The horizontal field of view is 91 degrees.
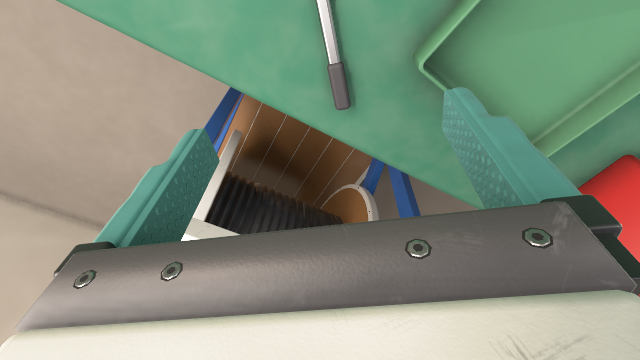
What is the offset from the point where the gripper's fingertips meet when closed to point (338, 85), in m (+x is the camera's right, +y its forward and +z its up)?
(0.019, 0.192, 0.078)

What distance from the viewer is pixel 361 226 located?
0.217 feet

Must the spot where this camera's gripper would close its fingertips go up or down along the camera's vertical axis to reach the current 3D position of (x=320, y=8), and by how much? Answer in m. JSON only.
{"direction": "up", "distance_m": 0.138}

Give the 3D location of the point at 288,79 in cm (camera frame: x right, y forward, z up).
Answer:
(-3.5, 35.1, 11.2)

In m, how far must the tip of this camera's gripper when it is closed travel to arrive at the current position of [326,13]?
0.203

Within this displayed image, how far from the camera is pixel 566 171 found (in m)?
0.418

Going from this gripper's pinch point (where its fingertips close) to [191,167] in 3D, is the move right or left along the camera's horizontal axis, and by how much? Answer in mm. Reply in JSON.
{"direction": "left", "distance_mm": 56}

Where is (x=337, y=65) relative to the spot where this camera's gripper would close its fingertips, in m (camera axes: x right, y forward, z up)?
(0.017, 0.179, 0.095)

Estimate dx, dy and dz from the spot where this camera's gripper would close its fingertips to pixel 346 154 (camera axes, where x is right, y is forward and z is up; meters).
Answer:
(0.093, 0.963, 0.065)

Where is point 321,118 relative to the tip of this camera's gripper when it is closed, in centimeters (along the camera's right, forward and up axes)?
(0.1, 22.9, 4.9)

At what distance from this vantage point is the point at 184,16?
0.314 metres

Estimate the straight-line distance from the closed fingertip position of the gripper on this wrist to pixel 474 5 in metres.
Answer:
0.218

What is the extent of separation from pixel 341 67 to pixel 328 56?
0.017 metres

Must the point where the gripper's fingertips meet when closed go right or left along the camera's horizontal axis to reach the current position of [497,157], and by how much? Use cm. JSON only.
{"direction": "right", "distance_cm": 5.3}

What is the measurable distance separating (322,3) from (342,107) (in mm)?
107

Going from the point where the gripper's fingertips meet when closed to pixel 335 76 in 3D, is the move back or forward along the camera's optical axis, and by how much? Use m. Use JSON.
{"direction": "forward", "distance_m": 0.186}

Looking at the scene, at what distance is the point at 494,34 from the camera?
31.3 centimetres

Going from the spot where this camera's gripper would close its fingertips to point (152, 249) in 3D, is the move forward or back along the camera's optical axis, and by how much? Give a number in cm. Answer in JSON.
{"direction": "back", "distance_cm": 7.8}

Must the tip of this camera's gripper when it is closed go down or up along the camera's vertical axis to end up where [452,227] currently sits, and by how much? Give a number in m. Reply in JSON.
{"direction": "down", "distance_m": 0.034}
